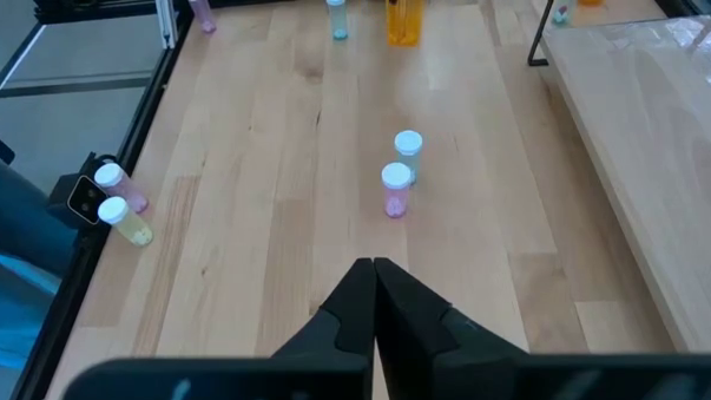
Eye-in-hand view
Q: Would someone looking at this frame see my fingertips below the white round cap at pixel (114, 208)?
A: yes
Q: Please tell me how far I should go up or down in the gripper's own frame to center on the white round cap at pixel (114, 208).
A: 7.4cm down
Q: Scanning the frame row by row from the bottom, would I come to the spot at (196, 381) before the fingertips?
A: yes
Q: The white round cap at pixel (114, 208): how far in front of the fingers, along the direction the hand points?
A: 24.7cm
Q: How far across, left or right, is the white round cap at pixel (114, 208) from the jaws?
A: 23.1cm left
